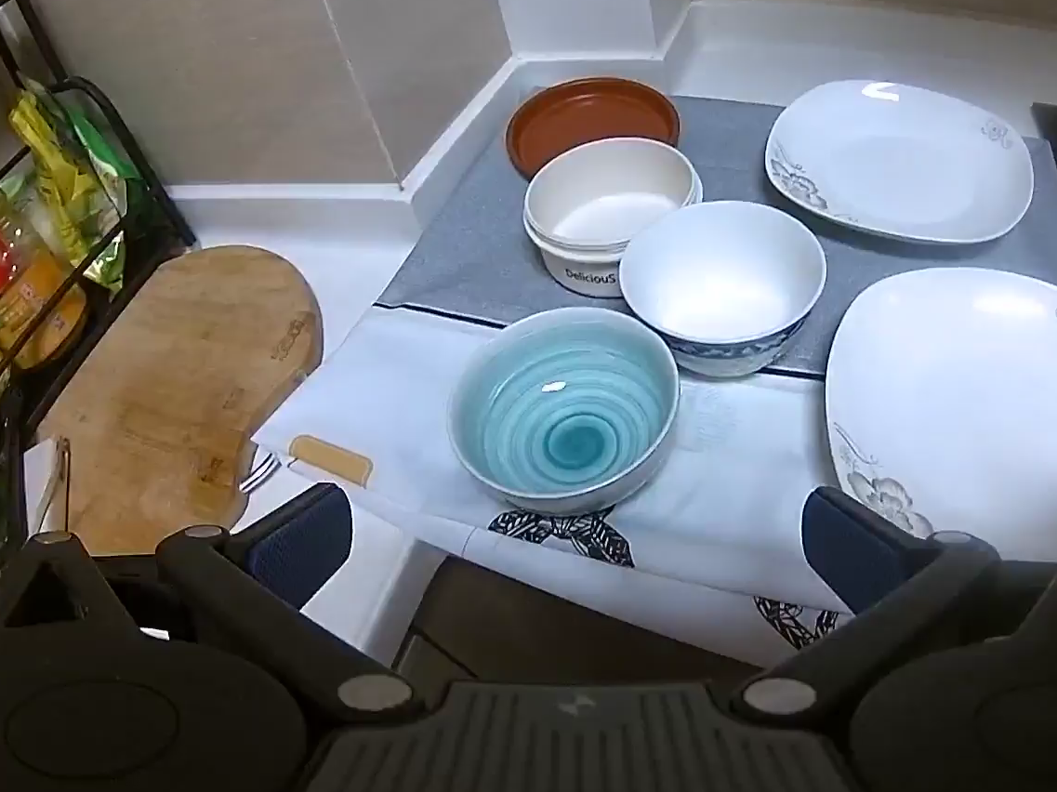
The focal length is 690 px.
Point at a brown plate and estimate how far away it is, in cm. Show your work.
Position in the image: (593, 108)
Edge pixels: (507, 139), (670, 102)
Size in the image = sqrt((670 - 507)^2 + (139 - 102)^2) = 167 px
Actual size: about 14.8 cm
Depth = focal length * actual size / size in the image = 690 * 14.8 / 167 = 61.1 cm
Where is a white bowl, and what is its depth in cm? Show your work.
Position in the image: (599, 191)
Edge pixels: (542, 237), (672, 147)
Size in the image = sqrt((672 - 542)^2 + (237 - 147)^2) = 158 px
Actual size: about 11.4 cm
Depth = focal length * actual size / size in the image = 690 * 11.4 / 158 = 49.8 cm
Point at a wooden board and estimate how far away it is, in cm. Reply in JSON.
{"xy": [160, 415], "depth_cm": 44.5}
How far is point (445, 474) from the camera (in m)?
0.38
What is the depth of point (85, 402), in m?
0.47
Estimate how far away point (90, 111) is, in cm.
50.8
